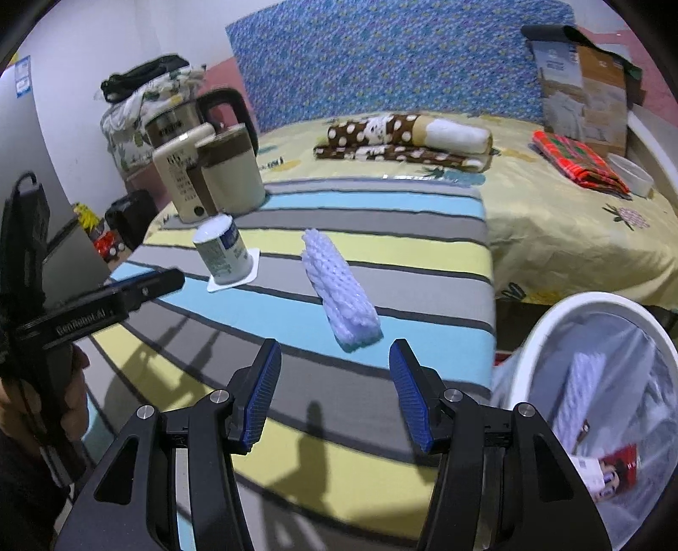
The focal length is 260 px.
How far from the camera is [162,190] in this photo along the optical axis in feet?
3.340

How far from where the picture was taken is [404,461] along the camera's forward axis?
0.117 meters

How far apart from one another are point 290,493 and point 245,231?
1.045 ft

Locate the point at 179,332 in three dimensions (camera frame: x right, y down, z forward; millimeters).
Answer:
(-153, 51, 228)

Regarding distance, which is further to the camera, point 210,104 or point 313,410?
point 210,104

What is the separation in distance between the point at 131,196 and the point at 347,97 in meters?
1.205

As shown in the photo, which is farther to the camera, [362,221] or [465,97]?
[465,97]

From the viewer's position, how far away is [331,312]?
19.1 centimetres

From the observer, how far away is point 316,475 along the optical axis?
0.121 m

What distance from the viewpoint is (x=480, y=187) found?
455 millimetres

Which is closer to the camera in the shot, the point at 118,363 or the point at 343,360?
the point at 343,360

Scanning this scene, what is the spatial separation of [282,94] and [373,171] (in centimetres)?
106.5

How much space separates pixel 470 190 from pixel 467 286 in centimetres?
19.5

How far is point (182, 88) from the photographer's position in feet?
2.665

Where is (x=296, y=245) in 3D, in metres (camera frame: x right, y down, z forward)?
(-0.039, -0.041, 0.292)

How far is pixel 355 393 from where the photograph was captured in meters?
0.157

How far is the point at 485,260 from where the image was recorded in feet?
0.713
